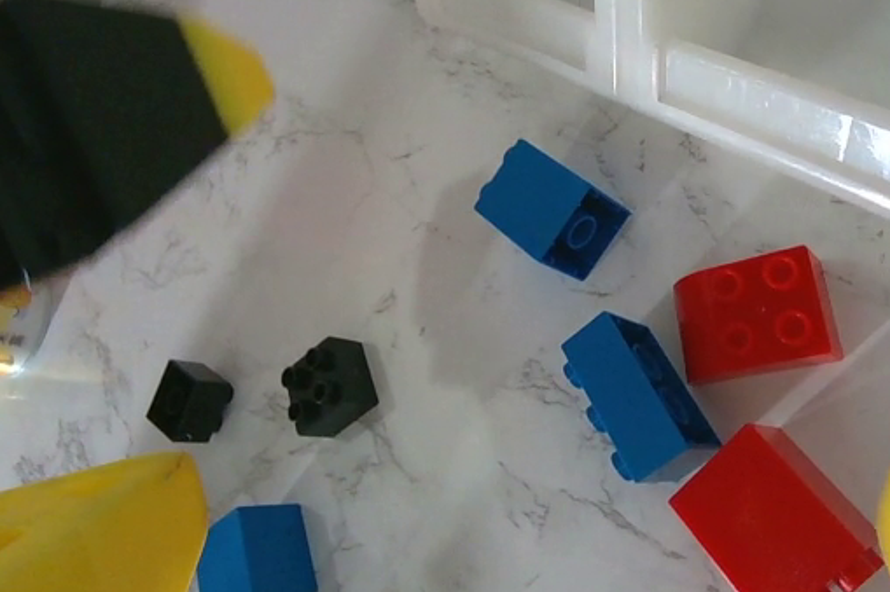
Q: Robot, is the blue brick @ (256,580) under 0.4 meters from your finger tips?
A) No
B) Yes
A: B
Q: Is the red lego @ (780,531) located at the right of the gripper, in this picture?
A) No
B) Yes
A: B
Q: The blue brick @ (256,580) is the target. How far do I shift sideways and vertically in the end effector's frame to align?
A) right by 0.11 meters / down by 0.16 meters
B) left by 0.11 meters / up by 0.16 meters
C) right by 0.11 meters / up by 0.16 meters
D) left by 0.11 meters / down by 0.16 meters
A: D
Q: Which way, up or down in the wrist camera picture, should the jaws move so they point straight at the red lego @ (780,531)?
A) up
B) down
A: B
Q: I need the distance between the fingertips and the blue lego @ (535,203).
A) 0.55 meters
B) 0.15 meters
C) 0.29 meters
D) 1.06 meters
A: B
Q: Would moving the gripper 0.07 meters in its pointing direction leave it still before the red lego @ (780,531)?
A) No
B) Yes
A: A
